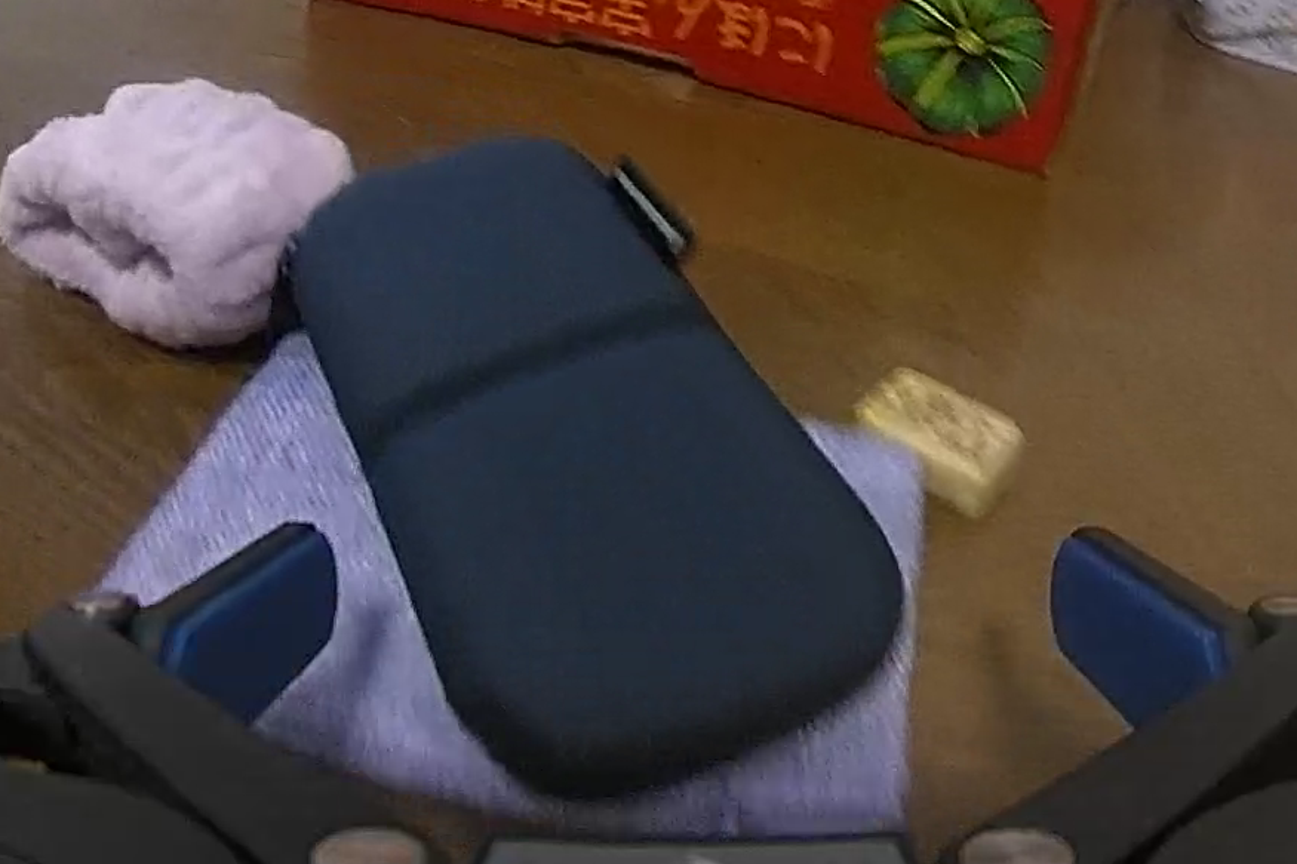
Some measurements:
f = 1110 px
Suppose the small cream block @ 941,437 is moved to where the pouch @ 578,452 now sits. Which way does it go in the image, right or left?
=> left
Which is horizontally closer to the right edge of the image, the small cream block @ 941,437 or the pouch @ 578,452?
=> the small cream block
